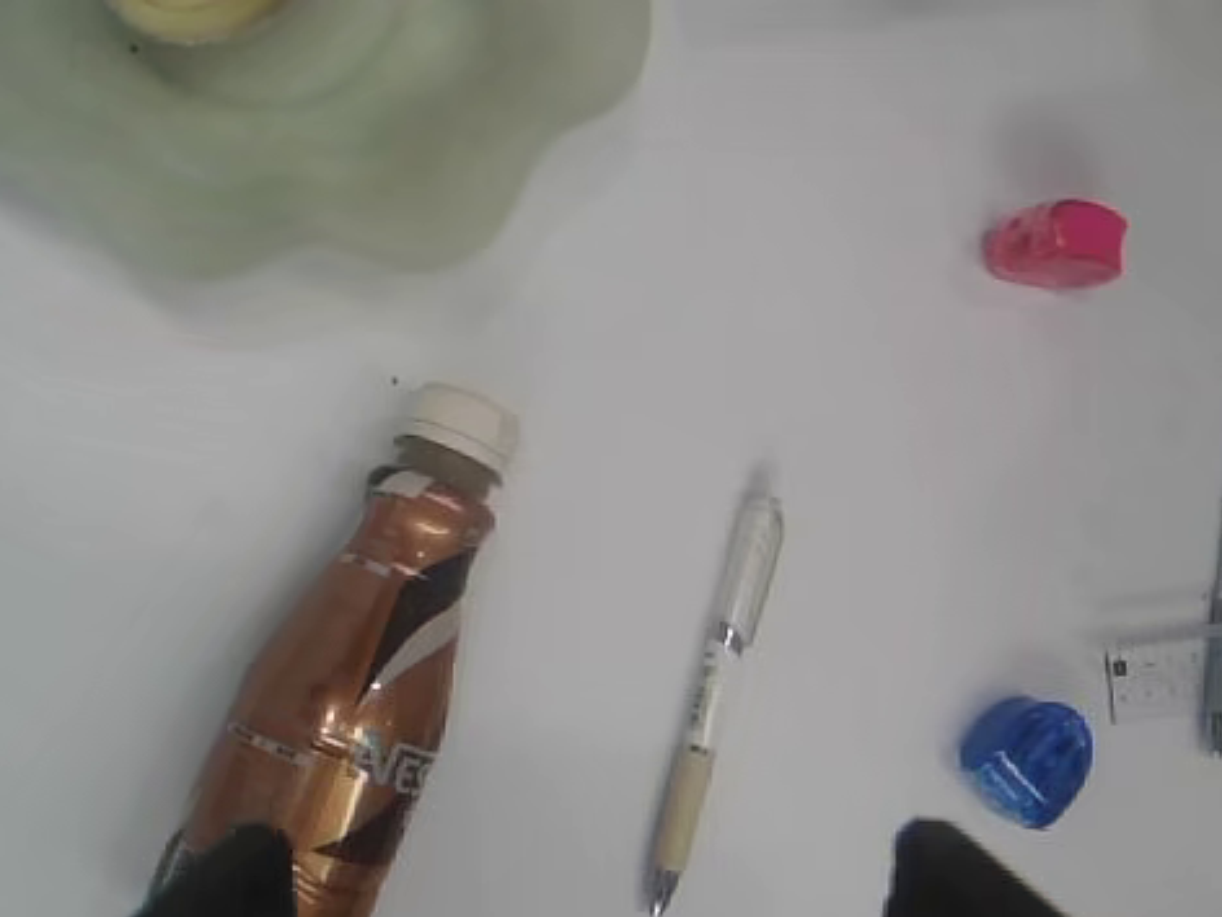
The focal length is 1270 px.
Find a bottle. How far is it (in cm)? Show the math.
Position in the image: (345, 716)
Opposite edges: (270, 637), (446, 718)
Apparent size = √((446 − 270)² + (718 − 637)²) = 194 px
Real size ≈ 5.2 cm
Depth = focal length × real size ÷ apparent size = 1270 × 5.2 ÷ 194 = 34.0 cm
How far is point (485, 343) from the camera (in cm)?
39.3
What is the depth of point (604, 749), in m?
0.402
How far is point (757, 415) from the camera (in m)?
0.415
